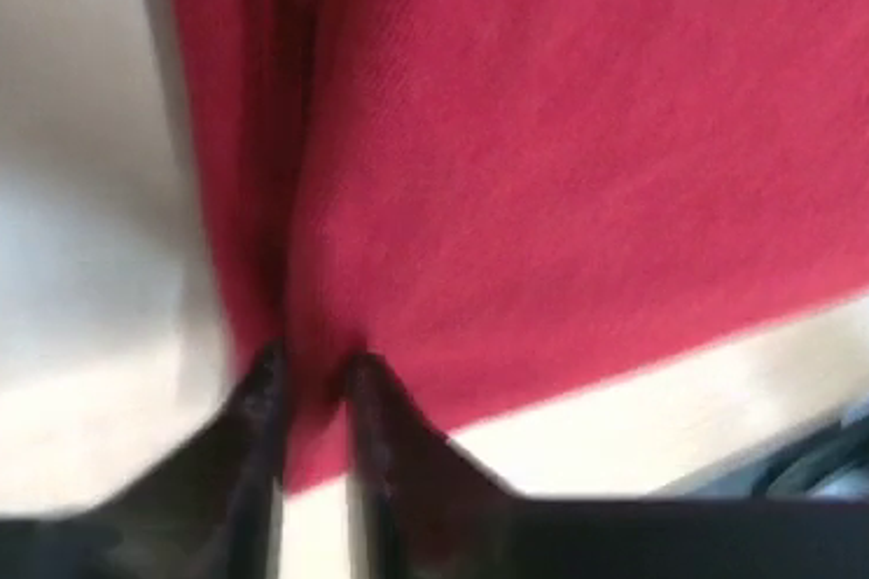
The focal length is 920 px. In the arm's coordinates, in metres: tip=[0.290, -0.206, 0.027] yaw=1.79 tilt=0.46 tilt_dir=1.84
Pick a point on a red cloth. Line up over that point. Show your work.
Red cloth: at (627, 19)
Where the gripper would land: (320, 360)
Offset right in the image ≈ 0.046 m
Offset up in the image ≈ 0.053 m
Image right, in the arm's axes = (cos(yaw), sin(yaw)) = (cos(1.79), sin(1.79)) = (-0.217, 0.976)
Image up, in the arm's axes = (-sin(yaw), cos(yaw)) = (-0.976, -0.217)
Move = offset right · image right + offset up · image up = 0.046 · (-0.217, 0.976) + 0.053 · (-0.976, -0.217) = (-0.062, 0.033) m
Target = tip + move = (0.290, -0.206) + (-0.062, 0.033) = (0.228, -0.173) m
Length of the move = √((-0.062)² + 0.033²) = 0.070 m
Already lined up (within 0.02 m)? 0.070 ≥ 0.02, so no
